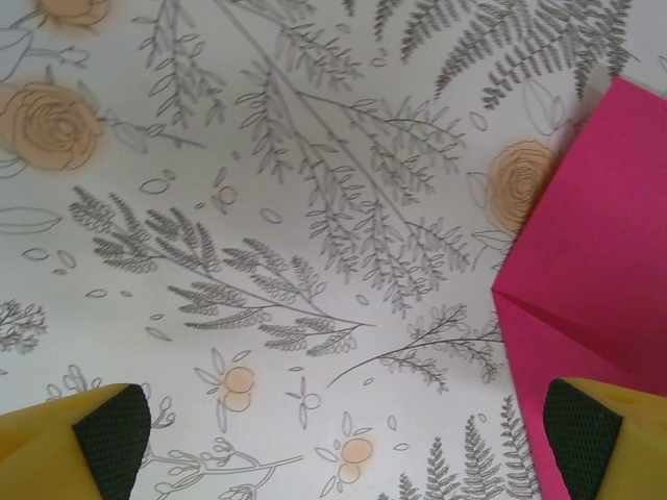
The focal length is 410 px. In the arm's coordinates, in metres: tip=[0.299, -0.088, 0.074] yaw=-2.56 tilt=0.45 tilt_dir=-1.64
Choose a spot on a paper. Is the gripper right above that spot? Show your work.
Paper: pixel (579, 296)
Going straight down, the gripper lands at: (297, 327)
Error right in the image ~ 0.113 m
Error up in the image ~ 0.007 m
Image right, in the arm's axes = (cos(yaw), sin(yaw)) = (cos(-2.56), sin(-2.56)) = (-0.836, -0.549)
Image up, in the arm's axes = (-sin(yaw), cos(yaw)) = (0.549, -0.836)
Move = error right * image right + error up * image up = 0.113 * (-0.836, -0.549) + 0.007 * (0.549, -0.836) = (-0.091, -0.068) m
Target = tip + move = (0.299, -0.088) + (-0.091, -0.068) = (0.208, -0.156) m
Length of the move = sqrt((-0.091)**2 + (-0.068)**2) = 0.114 m
Lined up (within 0.02 m)? 0.114 >= 0.02, so no
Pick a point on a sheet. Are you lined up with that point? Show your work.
Sheet: pixel (267, 200)
Going straight down, the gripper lands at: (297, 327)
Error right in the image ~ -0.010 m
Error up in the image ~ 0.047 m
Image right, in the arm's axes = (cos(yaw), sin(yaw)) = (cos(-2.56), sin(-2.56)) = (-0.836, -0.549)
Image up, in the arm's axes = (-sin(yaw), cos(yaw)) = (0.549, -0.836)
Move = error right * image right + error up * image up = -0.010 * (-0.836, -0.549) + 0.047 * (0.549, -0.836) = (0.034, -0.034) m
Target = tip + move = (0.299, -0.088) + (0.034, -0.034) = (0.333, -0.122) m
Length of the move = sqrt(0.034**2 + (-0.034)**2) = 0.048 m
Lined up (within 0.02 m)? 0.048 >= 0.02, so no
